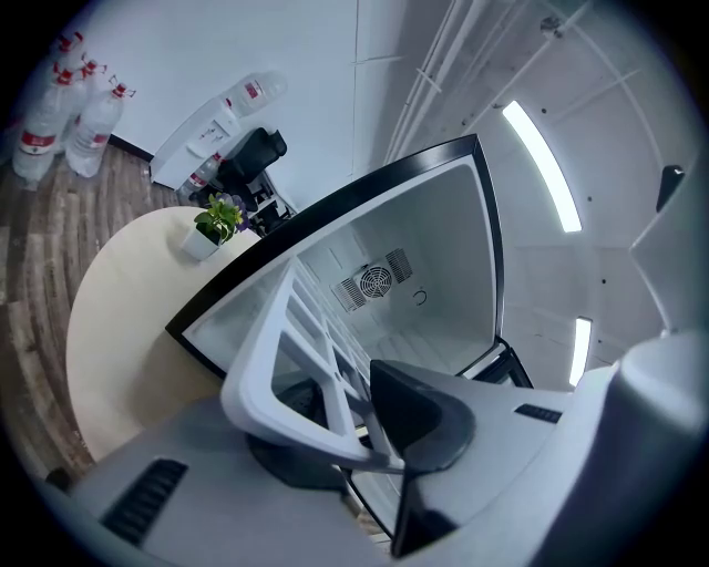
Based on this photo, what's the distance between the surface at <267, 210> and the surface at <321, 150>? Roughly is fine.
122cm
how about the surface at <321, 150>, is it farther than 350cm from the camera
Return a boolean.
false
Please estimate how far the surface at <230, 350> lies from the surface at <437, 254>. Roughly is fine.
42cm
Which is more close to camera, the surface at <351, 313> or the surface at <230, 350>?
the surface at <230, 350>
